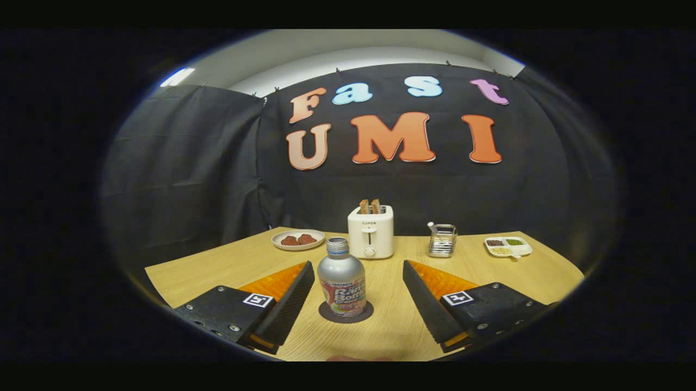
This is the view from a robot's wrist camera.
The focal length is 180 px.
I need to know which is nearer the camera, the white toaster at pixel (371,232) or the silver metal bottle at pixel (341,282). silver metal bottle
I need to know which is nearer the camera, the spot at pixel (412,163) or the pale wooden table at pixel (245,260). pale wooden table at pixel (245,260)
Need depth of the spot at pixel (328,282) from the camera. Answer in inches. 8.7
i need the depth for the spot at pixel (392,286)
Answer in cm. 35.2
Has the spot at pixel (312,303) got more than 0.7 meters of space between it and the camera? no
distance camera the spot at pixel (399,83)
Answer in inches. 25.3
